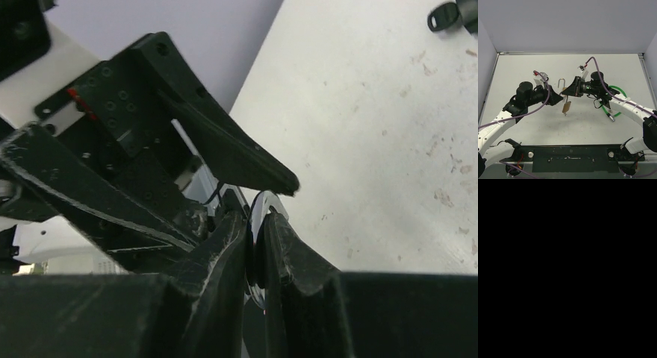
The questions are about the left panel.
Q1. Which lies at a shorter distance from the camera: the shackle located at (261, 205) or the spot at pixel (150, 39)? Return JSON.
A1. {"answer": "shackle located at (261, 205)"}

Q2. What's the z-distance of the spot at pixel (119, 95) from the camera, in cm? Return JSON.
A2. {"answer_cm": 18.6}

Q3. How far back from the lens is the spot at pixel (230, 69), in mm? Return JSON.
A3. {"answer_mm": 691}

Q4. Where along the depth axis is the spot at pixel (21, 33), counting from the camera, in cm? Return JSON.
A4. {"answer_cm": 15.5}

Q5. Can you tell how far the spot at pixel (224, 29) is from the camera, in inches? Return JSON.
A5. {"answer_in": 25.1}

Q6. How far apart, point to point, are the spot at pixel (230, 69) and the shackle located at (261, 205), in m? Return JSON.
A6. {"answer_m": 0.601}

